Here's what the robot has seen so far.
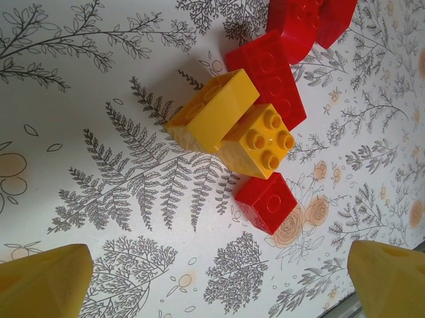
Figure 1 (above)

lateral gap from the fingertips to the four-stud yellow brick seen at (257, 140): 2.1 cm to the right
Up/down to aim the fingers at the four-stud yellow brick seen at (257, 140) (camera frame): up
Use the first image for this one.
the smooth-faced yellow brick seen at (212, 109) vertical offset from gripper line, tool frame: 3.7 cm up
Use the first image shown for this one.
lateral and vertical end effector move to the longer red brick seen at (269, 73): 3.2 cm to the right and 5.0 cm up
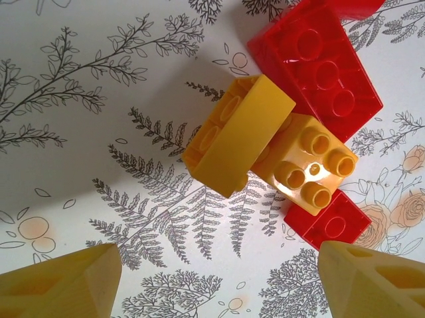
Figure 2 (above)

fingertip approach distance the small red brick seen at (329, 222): 3.8 cm
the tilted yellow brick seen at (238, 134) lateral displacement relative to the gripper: 0.7 cm to the right
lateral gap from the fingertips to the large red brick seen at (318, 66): 4.3 cm to the right
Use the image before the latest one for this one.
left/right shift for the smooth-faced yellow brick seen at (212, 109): 0.3 cm to the left
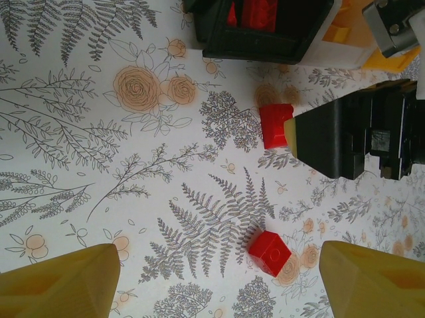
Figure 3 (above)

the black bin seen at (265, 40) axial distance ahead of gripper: 19.8 cm
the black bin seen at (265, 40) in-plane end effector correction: 4.5 cm to the right and 6.7 cm up
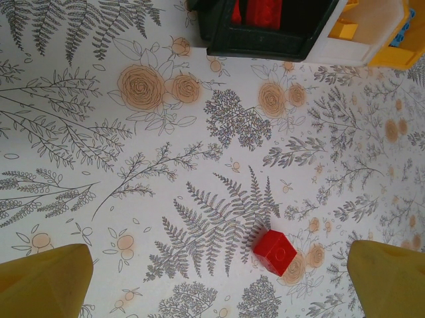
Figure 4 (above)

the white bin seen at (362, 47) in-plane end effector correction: 17.8 cm to the right and 5.8 cm up
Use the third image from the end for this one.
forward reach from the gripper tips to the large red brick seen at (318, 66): 4.9 cm
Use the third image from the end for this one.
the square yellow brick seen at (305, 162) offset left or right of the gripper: 3.4 cm to the right
